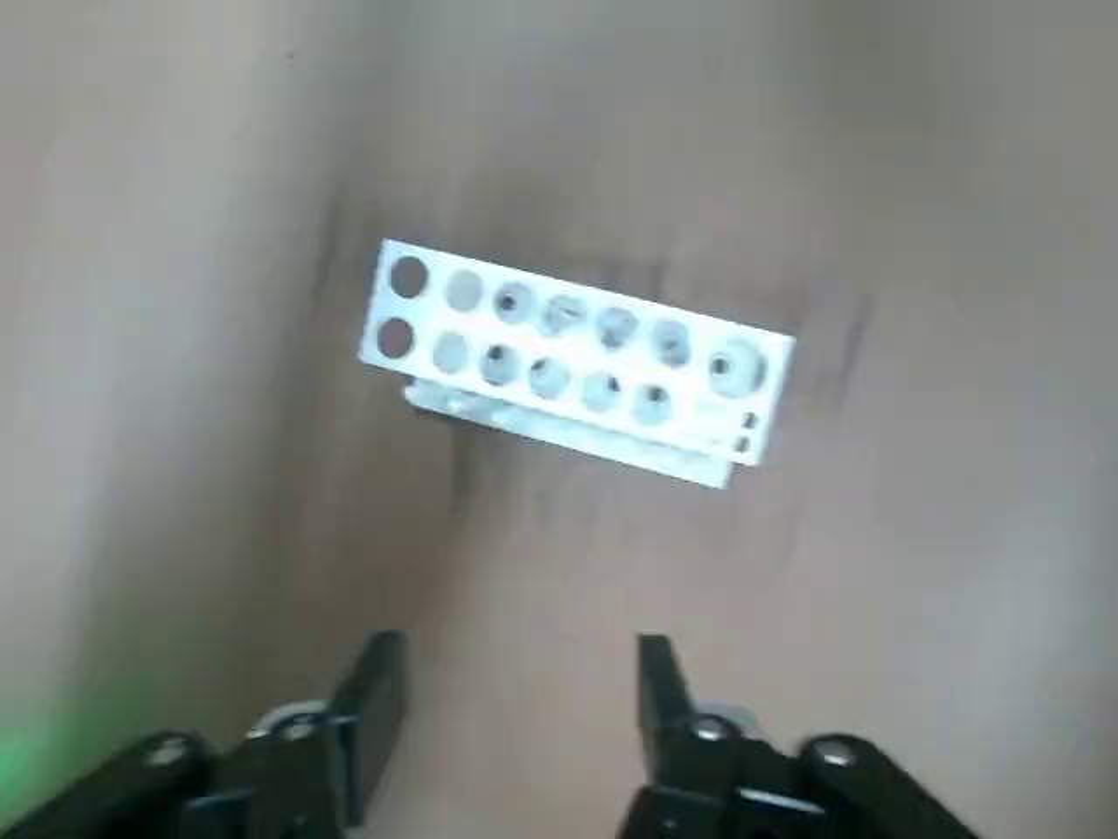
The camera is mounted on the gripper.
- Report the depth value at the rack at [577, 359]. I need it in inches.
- 14.2 in
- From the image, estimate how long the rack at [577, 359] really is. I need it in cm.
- 22.6 cm
